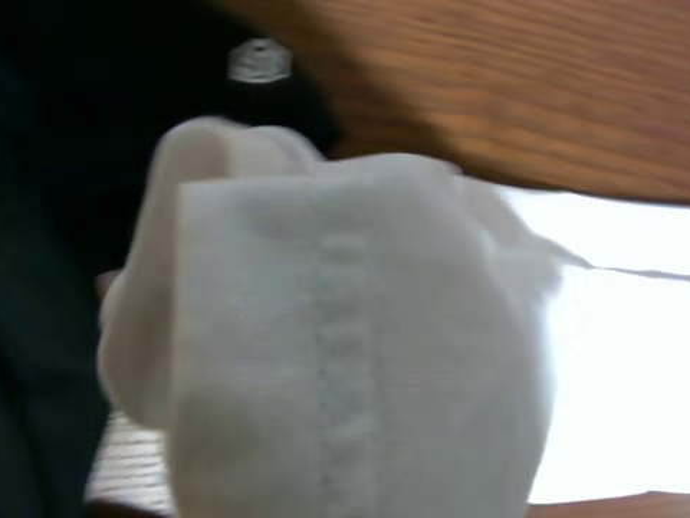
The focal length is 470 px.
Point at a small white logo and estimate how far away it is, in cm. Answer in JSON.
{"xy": [260, 58], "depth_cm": 17.1}
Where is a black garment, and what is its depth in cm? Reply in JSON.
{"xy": [23, 94], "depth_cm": 14.0}
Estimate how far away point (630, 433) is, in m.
0.252
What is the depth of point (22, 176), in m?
0.146
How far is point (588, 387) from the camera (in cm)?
24.2
